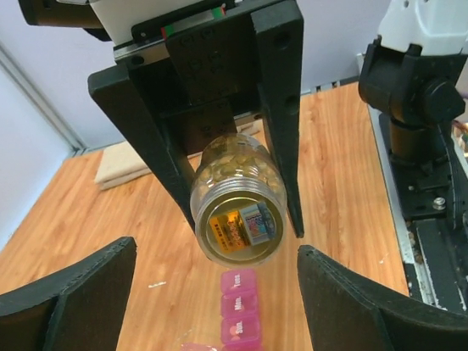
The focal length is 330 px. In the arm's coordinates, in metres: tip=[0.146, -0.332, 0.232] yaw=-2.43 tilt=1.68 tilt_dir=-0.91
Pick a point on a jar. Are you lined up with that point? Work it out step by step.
Jar: pixel (239, 198)
Spot straight below the gripper: (215, 247)
Gap right in the picture ≈ 0.019 m
Gap up in the picture ≈ 0.006 m
Picture right, in the arm's axes = (cos(yaw), sin(yaw)) = (cos(-2.43), sin(-2.43)) = (-0.757, -0.653)
Picture up, in the arm's axes = (-sin(yaw), cos(yaw)) = (0.653, -0.757)
Move = gap right × picture right + gap up × picture up = 0.019 × (-0.757, -0.653) + 0.006 × (0.653, -0.757) = (-0.010, -0.017) m
Goal = tip + move = (0.146, -0.332) + (-0.010, -0.017) = (0.136, -0.349) m
Distance to move = √((-0.010)² + (-0.017)²) = 0.01972 m
Lined up (within 0.02 m)? 0.01972 < 0.02, so yes
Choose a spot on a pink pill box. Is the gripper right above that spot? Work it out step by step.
Pink pill box: pixel (235, 280)
Spot straight below the gripper: (215, 247)
Gap right in the picture ≈ -0.063 m (measured in the arm's xy plane; from this camera angle, the point appears right of the landing spot)
Gap up in the picture ≈ 0.118 m (measured in the arm's xy plane; from this camera angle, the point appears below the landing spot)
Picture right, in the arm's axes = (cos(yaw), sin(yaw)) = (cos(-2.43), sin(-2.43)) = (-0.757, -0.653)
Picture up, in the arm's axes = (-sin(yaw), cos(yaw)) = (0.653, -0.757)
Move = gap right × picture right + gap up × picture up = -0.063 × (-0.757, -0.653) + 0.118 × (0.653, -0.757) = (0.125, -0.048) m
Goal = tip + move = (0.146, -0.332) + (0.125, -0.048) = (0.271, -0.380) m
Distance to move = √(0.125² + (-0.048)²) = 0.134 m
Lined up (within 0.02 m)? 0.134 ≥ 0.02, so no
